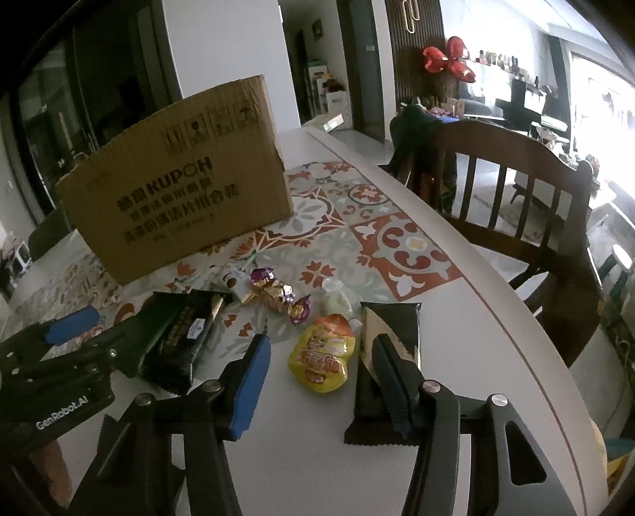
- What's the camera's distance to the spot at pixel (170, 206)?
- 0.192 meters
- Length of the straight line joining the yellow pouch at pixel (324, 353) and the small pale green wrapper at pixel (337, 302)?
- 0.042 meters
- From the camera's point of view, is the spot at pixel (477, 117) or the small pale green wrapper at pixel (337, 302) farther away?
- the spot at pixel (477, 117)
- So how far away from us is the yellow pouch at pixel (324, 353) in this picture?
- 0.128 meters
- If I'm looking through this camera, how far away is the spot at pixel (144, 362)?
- 0.126 meters
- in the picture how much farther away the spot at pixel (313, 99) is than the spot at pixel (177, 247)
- 2.871 meters
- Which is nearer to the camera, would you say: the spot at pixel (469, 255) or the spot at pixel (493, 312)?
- the spot at pixel (493, 312)
